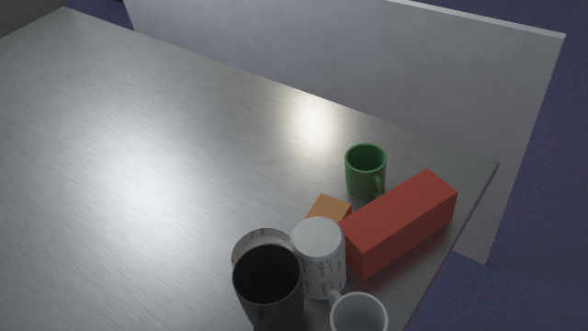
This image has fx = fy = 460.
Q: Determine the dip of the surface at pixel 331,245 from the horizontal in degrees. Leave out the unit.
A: 1
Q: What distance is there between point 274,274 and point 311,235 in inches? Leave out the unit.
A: 3
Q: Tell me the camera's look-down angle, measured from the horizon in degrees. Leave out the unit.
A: 45
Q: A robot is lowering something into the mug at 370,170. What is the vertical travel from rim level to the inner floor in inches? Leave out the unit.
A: 3
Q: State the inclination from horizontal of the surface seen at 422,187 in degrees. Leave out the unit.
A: 0
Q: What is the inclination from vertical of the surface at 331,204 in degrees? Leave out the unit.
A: 90
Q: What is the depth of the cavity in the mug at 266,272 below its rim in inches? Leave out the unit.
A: 5
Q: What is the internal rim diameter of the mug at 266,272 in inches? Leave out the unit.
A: 3
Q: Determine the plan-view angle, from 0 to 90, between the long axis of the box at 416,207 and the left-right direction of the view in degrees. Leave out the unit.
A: 33
